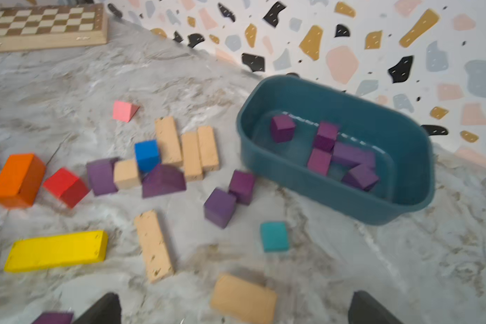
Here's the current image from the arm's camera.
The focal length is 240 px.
Input: Would moving the purple brick @ [163, 181] a bit to the left, as the camera sees it, bring it sideways closer to the purple bar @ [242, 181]?
Output: No
Input: Moving the purple brick @ [163, 181] which way, left or right, would make it less off-centre in the picture?
Output: Right
